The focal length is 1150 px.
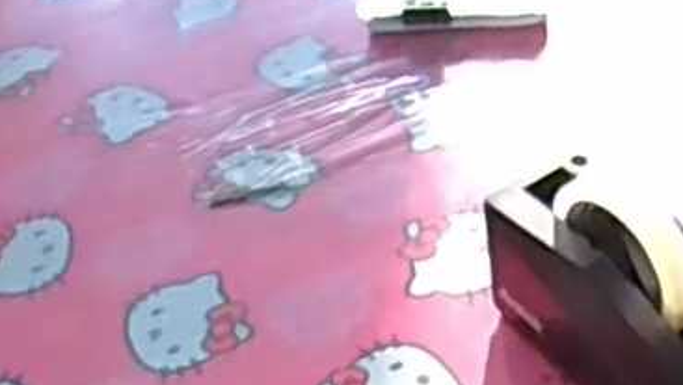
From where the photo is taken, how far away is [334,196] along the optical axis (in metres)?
0.815

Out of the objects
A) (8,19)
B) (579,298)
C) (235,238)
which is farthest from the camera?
(8,19)

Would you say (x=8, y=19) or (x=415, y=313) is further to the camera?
(x=8, y=19)

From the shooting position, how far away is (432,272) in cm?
74.6

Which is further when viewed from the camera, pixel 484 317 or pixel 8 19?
pixel 8 19

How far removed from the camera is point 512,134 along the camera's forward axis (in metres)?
0.849

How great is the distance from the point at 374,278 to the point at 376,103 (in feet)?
0.641

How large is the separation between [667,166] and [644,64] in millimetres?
123

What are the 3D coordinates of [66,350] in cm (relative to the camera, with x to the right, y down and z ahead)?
(-17.2, 10.0, 74.4)

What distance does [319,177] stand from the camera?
0.838 m

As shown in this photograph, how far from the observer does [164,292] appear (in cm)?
76.7

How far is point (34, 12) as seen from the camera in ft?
3.588

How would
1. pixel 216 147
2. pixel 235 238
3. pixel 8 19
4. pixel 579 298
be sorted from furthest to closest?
pixel 8 19 → pixel 216 147 → pixel 235 238 → pixel 579 298

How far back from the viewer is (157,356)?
72.5 cm

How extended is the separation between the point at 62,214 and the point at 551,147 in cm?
35.9

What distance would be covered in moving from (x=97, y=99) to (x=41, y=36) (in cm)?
12.5

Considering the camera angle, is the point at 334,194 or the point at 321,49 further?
the point at 321,49

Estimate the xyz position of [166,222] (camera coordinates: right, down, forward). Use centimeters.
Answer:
(-12.3, 2.1, 82.6)

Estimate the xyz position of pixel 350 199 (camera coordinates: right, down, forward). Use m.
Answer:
(0.007, 0.005, 0.808)

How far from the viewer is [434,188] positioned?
80.9 centimetres

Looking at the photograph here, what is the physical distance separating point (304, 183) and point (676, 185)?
0.867 feet

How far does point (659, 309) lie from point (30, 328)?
411 millimetres

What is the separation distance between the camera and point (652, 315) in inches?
22.71
